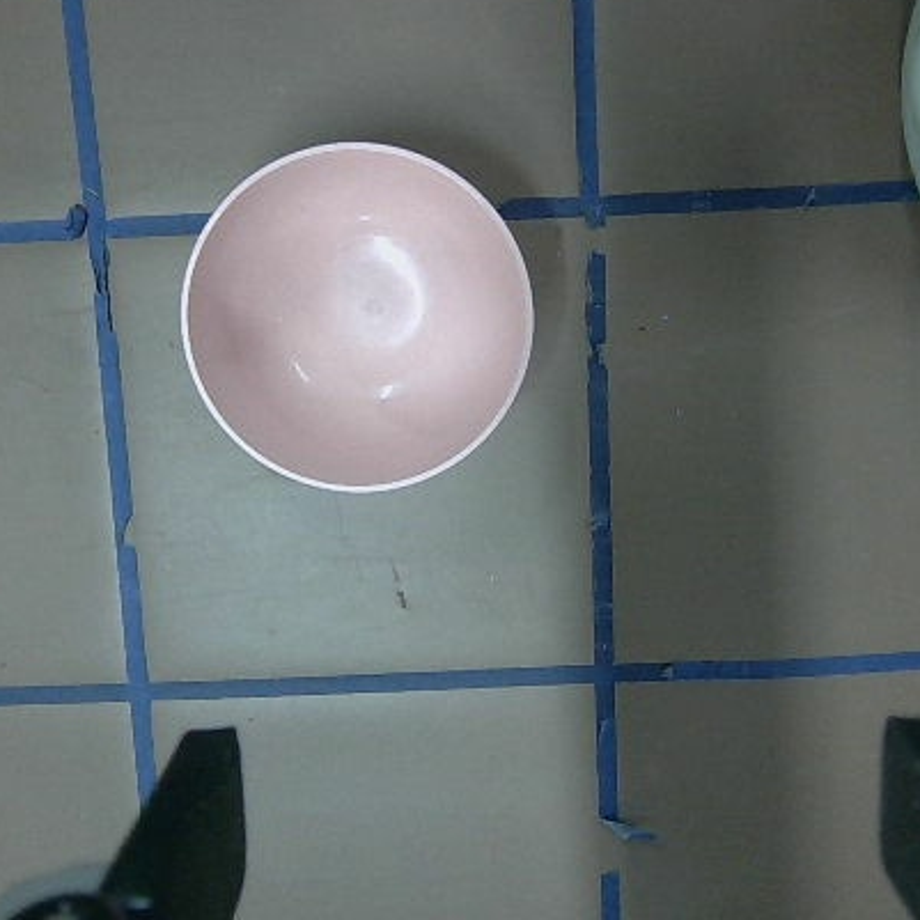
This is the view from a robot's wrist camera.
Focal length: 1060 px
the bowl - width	0.149 m.
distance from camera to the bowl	0.510 m.
